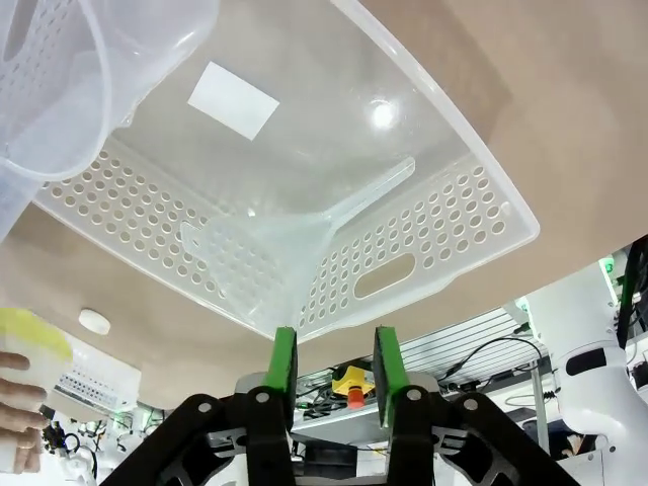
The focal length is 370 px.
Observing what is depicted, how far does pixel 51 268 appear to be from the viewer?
393 mm

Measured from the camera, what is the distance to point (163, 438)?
8.6 cm

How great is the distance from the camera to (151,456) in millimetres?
79

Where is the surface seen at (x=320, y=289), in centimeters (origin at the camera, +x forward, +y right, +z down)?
(28.8, -0.5, 3.2)

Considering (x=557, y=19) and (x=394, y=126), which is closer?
(x=557, y=19)

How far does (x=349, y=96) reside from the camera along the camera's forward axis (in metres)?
0.205

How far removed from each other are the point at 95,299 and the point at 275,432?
0.462 m

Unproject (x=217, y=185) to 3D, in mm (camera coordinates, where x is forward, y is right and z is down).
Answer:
(268, -83, -48)

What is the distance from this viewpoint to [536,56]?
6.53 inches

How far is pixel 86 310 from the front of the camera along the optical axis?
1.517ft

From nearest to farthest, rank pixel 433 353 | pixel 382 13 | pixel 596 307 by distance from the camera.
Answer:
pixel 382 13
pixel 596 307
pixel 433 353

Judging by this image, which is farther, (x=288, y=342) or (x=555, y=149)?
(x=555, y=149)

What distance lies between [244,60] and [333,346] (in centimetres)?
35.8

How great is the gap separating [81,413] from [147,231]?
213.2 centimetres

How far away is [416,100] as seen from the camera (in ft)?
0.663

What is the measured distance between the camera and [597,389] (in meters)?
0.339

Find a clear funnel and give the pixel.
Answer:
[295, 244]

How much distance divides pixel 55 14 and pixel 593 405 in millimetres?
635
